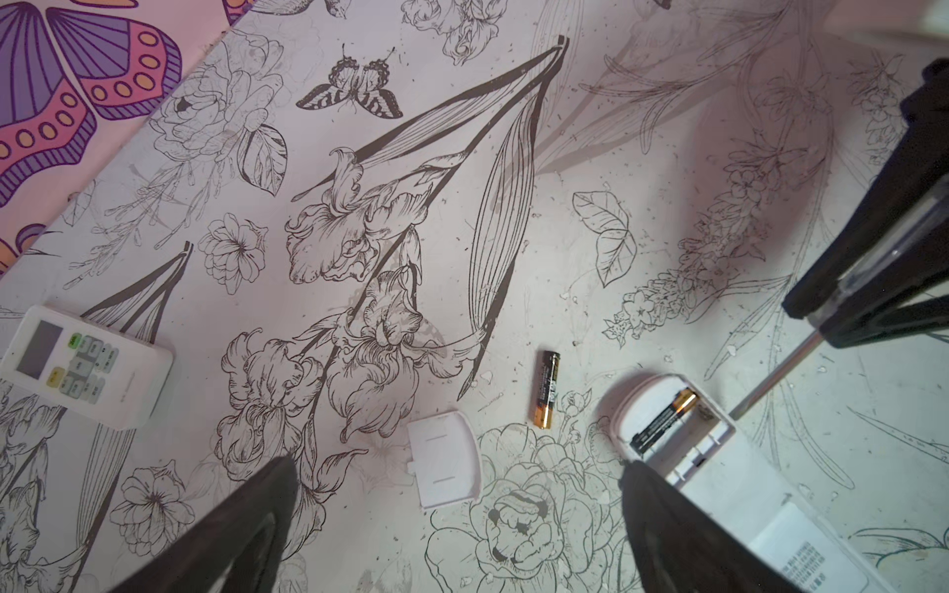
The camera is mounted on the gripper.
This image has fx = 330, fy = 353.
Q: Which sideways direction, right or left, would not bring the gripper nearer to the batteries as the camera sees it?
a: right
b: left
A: b
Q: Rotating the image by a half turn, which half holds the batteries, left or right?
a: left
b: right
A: a
